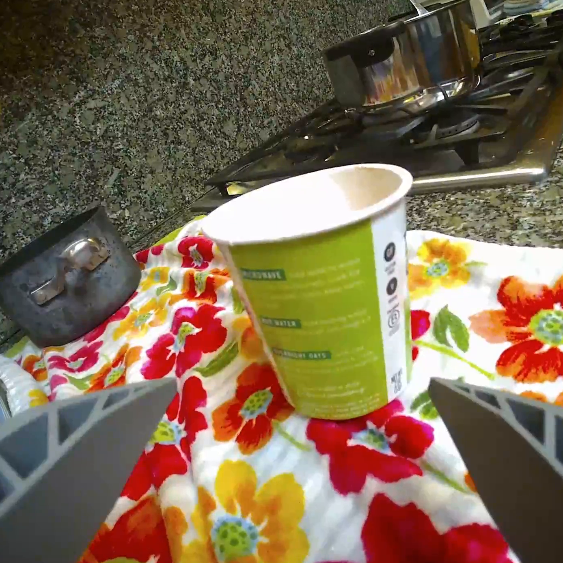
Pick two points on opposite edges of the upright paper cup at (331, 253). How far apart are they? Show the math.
True size ≈ 11.7 cm
Endpoints: (295, 176), (397, 395)
Apparent size = √((397 - 295)² + (395 - 176)²) = 242 px
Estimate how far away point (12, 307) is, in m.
0.369
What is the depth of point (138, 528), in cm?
17.1
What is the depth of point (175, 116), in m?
0.665
